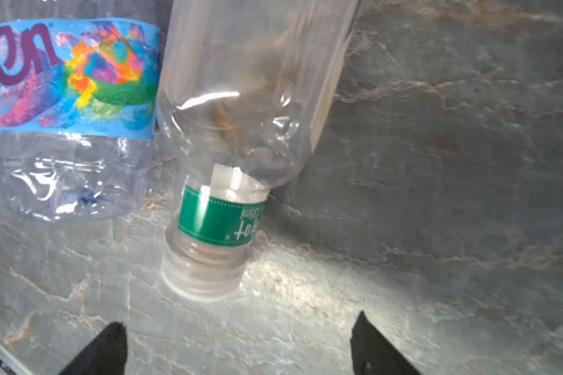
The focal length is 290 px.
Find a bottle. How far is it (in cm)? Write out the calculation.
Location: (221, 122)
Endpoints: (162, 74), (324, 120)
Size in pixels = √((324 − 162)² + (120 − 74)²) = 168 px
True size ≈ 6.0 cm
Depth = focal length × true size ÷ size in pixels = 290 × 6.0 ÷ 168 = 10.4 cm
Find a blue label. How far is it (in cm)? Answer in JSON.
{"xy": [73, 71], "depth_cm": 12.6}
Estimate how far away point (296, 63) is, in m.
0.10
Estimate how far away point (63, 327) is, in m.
0.21
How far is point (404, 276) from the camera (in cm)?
13.3
